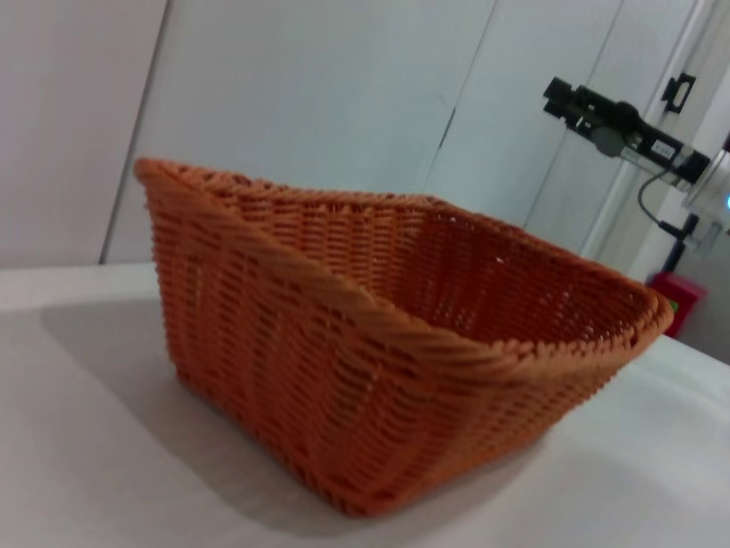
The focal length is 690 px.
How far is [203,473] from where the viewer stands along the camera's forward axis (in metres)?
0.32

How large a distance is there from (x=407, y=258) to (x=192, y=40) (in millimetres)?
216

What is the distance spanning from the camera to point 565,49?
86.7 cm

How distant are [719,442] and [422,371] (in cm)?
46.5

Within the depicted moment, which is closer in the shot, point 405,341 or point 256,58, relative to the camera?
point 405,341

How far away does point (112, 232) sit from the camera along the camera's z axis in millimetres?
496

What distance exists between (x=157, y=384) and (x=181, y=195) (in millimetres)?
114

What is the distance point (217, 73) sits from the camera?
490 mm

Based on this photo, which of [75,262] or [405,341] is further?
[75,262]

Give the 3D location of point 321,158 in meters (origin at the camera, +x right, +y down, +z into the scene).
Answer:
(-0.032, -0.105, 0.611)

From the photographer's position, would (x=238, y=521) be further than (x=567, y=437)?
No

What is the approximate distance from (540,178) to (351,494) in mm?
756

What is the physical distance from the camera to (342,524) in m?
0.31

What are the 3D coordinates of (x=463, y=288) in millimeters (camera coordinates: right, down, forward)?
(82, 9, 534)

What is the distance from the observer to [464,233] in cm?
53.2

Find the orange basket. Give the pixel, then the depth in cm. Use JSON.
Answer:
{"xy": [375, 343], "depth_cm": 26.5}

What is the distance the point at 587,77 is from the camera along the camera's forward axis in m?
0.95

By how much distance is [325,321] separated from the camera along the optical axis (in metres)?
0.28
